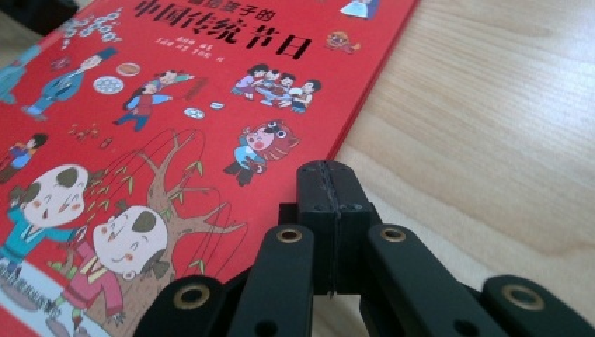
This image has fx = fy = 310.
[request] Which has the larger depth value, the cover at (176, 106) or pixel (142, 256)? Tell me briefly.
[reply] Probably the cover at (176, 106).
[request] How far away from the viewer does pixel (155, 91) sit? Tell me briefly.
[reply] Somewhere near 137 mm.
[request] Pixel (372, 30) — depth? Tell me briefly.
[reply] Roughly 154 mm from the viewpoint.
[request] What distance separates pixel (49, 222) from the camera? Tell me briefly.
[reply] About 108 mm from the camera.
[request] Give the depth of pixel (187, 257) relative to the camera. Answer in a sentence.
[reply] It's 85 mm away.
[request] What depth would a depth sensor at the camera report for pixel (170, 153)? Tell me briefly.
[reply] Estimated at 120 mm.
